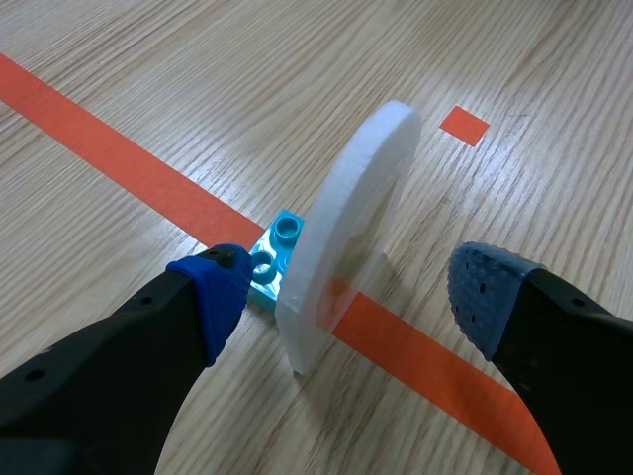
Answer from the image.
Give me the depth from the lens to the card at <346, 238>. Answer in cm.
8.6 centimeters
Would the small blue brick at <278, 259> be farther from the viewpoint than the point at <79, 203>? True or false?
False
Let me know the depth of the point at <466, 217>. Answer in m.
0.172 meters
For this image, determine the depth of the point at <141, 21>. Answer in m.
0.217 meters
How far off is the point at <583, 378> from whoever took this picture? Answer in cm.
8.1 centimeters
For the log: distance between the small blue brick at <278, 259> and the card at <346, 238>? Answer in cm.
5.4 centimeters
